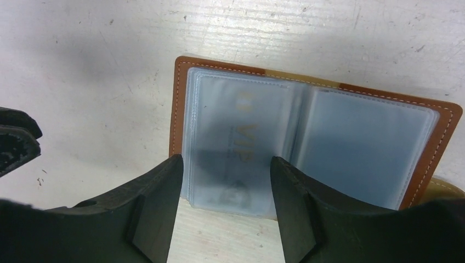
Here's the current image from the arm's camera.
How far does the TCP still need to travel forward to reach the level of the brown leather wallet at (x=449, y=109)? I need it in cm.
Approximately 0.9 cm.
From the jaws, how far left or right is the brown leather wallet at (x=449, y=109)? I need it in cm.
12.2 cm right.
Which way is the card holder at (x=362, y=136) from the fingertips, left or right, and how far? I need it in cm.
7.6 cm right.
i need the depth for the card holder at (x=362, y=136)
I need it in cm.
Approximately 13.1 cm.
